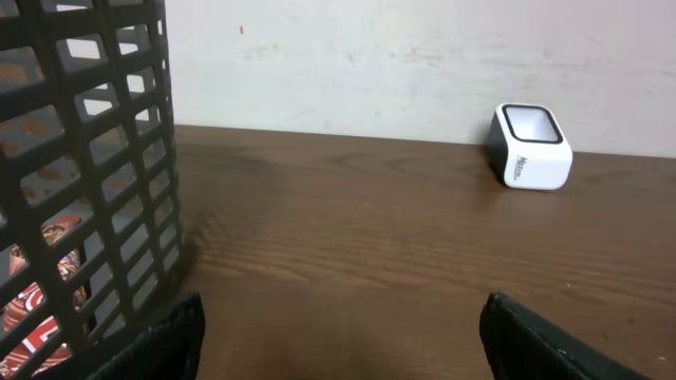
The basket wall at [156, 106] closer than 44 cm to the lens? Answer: yes
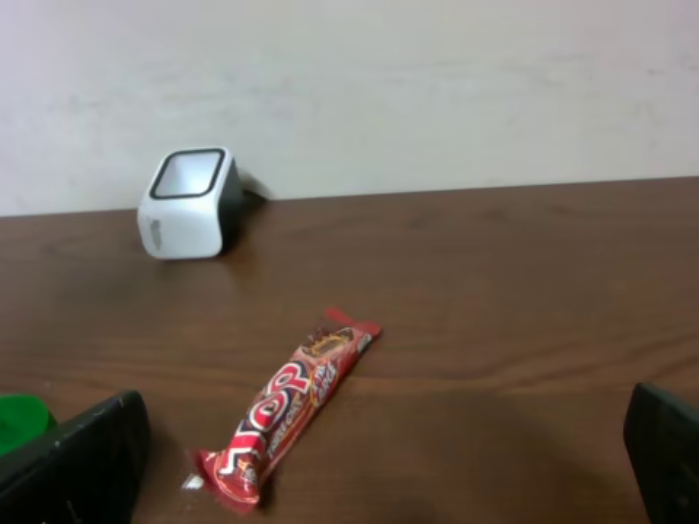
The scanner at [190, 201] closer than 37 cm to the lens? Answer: no
